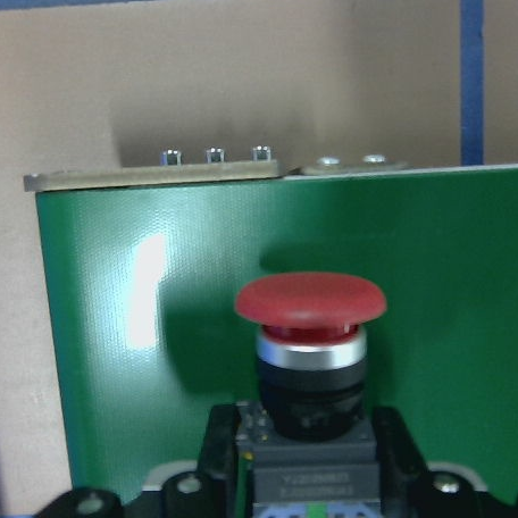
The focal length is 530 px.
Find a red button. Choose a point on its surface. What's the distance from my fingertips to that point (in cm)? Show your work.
Where the fingertips would meet: pixel (311, 436), depth ≈ 16.0 cm
Red button: pixel (294, 299), depth ≈ 14.4 cm
Ahead = object depth − fingertip depth = 14.4 − 16.0 = -1.6 cm
Right of the fingertips ≈ -0.6 cm
Down from the fingertips ≈ -4.3 cm
Distance = √(ahead² + right² + down²) = √((-1.6)² + (-0.6)² + (-4.3)²) = 4.6 cm
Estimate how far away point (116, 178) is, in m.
0.163
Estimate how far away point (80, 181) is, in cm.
16.3
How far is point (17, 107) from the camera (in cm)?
22.7
